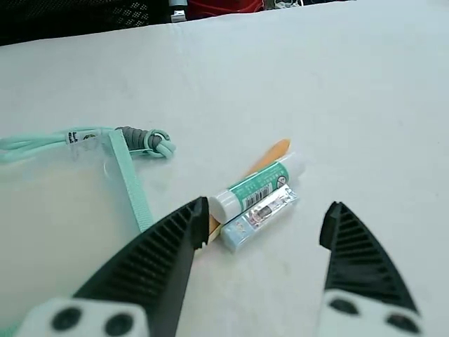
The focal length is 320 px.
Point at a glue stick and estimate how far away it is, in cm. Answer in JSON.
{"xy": [256, 185], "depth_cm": 21.6}
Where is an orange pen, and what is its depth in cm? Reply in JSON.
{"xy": [270, 155], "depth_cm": 26.2}
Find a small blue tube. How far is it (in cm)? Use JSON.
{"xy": [256, 214], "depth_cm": 20.8}
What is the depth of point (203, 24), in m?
0.399
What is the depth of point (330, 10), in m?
0.426
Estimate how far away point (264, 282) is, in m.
0.198
